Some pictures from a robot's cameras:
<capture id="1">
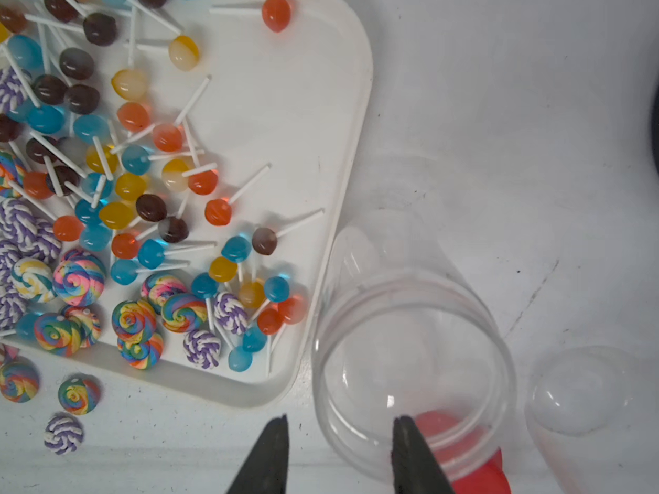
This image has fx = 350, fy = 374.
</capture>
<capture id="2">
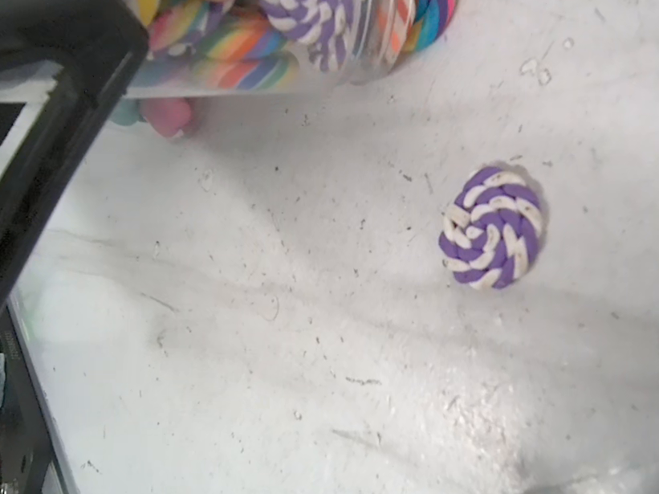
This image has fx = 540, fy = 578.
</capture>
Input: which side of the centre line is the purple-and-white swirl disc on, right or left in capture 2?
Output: Right
